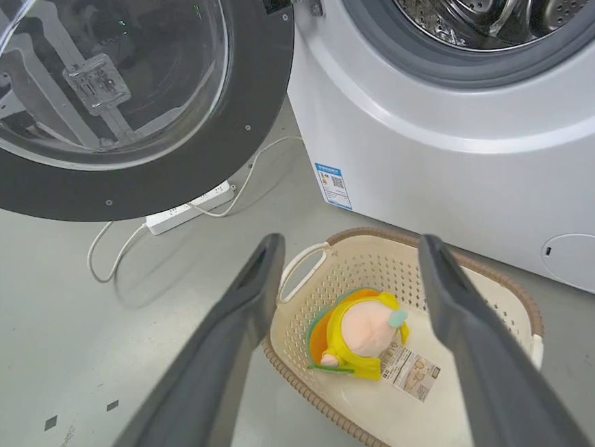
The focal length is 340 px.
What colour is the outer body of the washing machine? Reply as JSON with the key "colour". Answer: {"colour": "white"}
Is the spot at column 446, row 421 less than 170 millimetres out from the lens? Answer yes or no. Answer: No
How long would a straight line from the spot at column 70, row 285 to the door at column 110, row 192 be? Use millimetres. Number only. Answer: 575
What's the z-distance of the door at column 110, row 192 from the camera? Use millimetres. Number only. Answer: 480
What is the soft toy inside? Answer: a laundry basket
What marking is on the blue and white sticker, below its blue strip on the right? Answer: a small QR code
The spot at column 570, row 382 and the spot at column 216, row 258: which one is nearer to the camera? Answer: spot at column 570, row 382
